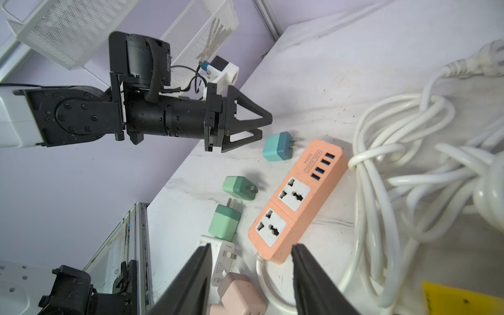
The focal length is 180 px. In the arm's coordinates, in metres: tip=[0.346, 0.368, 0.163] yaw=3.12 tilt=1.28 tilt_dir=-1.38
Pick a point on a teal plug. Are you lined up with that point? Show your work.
Teal plug: pixel (277, 151)
Going straight down, the gripper lands at: (330, 291)
Error right in the picture ≈ -0.024 m
Error up in the picture ≈ 0.173 m
Picture right, in the arm's axes = (cos(yaw), sin(yaw)) = (cos(3.12), sin(3.12)) = (-1.000, 0.022)
Picture up, in the arm's axes = (-sin(yaw), cos(yaw)) = (-0.022, -1.000)
Move = error right × picture right + error up × picture up = -0.024 × (-1.000, 0.022) + 0.173 × (-0.022, -1.000) = (0.020, -0.174) m
Goal = tip + move = (0.346, 0.368) + (0.020, -0.174) = (0.366, 0.194) m
Distance to move = √(0.020² + (-0.174)²) = 0.175 m
Lined up (within 0.02 m)? 0.175 ≥ 0.02, so no
